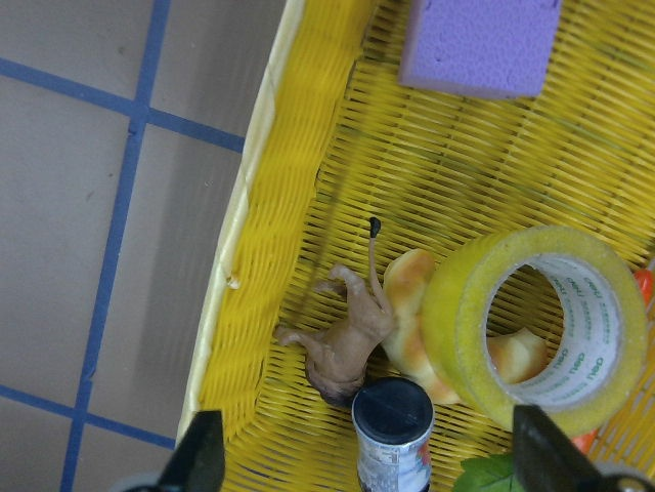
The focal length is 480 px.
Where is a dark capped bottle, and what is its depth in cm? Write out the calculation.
Location: (392, 431)
Edges: (357, 434), (430, 434)
Apparent size = 430 - 357 = 73 px
Actual size ≈ 4.1 cm
Depth = focal length * actual size / apparent size = 480 * 4.1 / 73 = 27.0 cm
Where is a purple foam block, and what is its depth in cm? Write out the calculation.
Location: (481, 46)
Edges: (404, 49), (551, 49)
Apparent size = 551 - 404 = 147 px
Actual size ≈ 6.6 cm
Depth = focal length * actual size / apparent size = 480 * 6.6 / 147 = 21.6 cm
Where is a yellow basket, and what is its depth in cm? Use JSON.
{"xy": [256, 205], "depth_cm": 24.9}
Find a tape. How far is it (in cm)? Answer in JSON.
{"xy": [455, 308], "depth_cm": 24.8}
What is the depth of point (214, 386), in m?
0.283
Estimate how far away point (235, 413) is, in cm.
31.7
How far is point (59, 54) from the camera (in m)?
0.293
